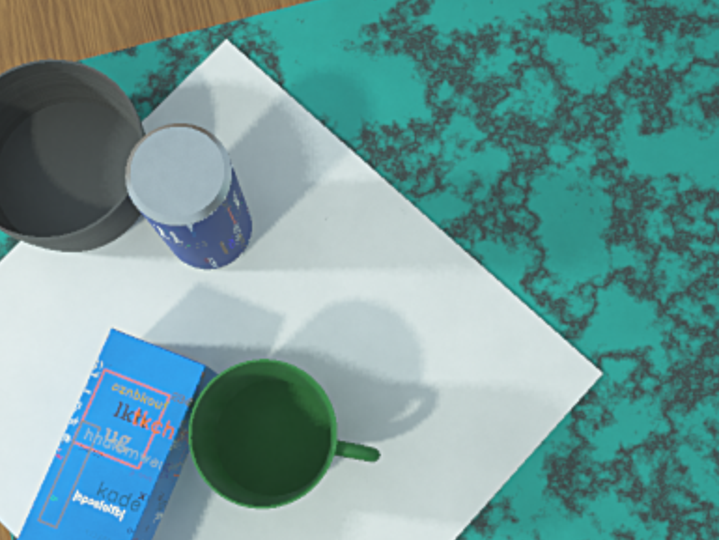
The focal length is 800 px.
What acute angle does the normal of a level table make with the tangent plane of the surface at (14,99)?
about 6 degrees
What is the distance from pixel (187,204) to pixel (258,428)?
about 7.1 inches
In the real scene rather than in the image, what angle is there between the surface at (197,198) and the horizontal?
about 1 degree
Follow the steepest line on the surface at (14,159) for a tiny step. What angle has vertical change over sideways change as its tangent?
about 0 degrees
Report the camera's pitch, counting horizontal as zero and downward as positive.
about 76 degrees
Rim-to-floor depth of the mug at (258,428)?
about 3.1 inches
